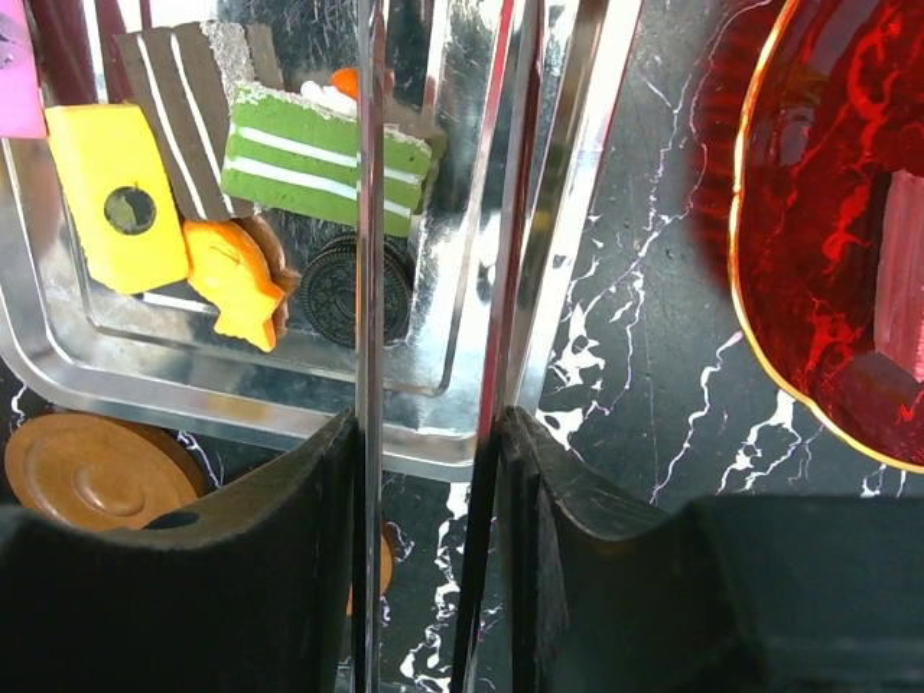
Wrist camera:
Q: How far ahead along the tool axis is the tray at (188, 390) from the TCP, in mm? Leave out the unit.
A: 85
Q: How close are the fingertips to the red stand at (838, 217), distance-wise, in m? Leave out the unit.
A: 0.176
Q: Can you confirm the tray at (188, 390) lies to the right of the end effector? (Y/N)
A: N.
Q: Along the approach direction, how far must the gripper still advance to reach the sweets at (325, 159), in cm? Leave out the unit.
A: 8.2
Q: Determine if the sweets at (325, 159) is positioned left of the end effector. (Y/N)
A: Y.
